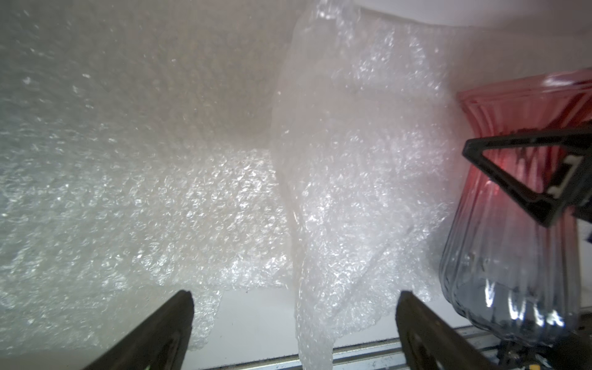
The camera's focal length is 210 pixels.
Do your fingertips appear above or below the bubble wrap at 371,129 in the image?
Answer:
In the image, the fingertips are below the bubble wrap at 371,129.
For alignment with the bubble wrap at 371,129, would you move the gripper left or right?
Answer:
Easy: right.
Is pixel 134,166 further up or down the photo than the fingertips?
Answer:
In the photo, pixel 134,166 appears further up.
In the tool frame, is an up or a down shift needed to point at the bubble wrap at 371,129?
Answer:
Go up.
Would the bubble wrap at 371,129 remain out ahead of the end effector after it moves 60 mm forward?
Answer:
Yes.
